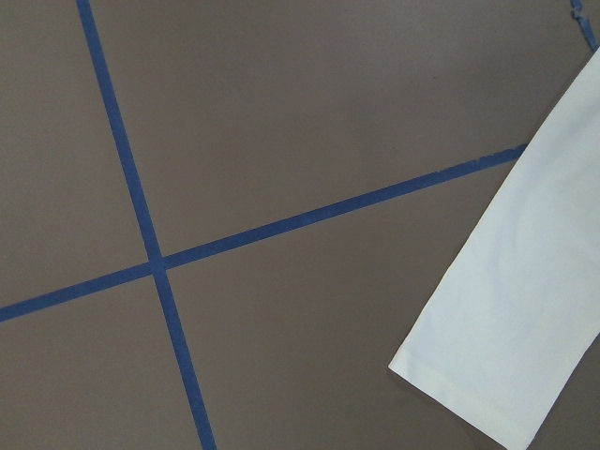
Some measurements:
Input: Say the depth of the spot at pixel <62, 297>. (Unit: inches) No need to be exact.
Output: 13 inches
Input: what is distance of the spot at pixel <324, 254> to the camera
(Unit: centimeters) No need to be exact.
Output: 35 centimeters
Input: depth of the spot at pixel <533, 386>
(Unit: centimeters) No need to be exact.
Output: 34 centimeters
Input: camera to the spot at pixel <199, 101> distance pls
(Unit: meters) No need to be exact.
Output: 0.36 meters
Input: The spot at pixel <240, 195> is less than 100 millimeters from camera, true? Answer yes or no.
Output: no
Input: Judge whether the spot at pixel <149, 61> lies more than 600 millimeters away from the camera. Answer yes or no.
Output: no
